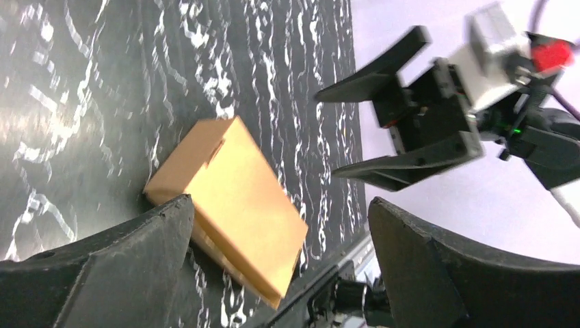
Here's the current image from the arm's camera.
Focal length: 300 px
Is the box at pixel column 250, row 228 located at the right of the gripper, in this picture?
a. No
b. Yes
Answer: a
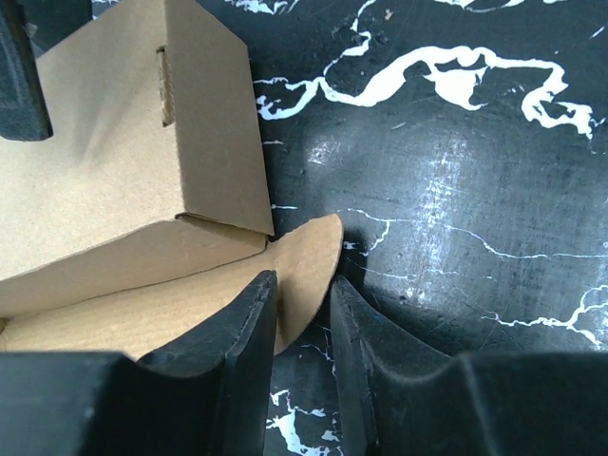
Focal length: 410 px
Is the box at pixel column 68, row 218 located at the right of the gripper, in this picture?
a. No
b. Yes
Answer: a
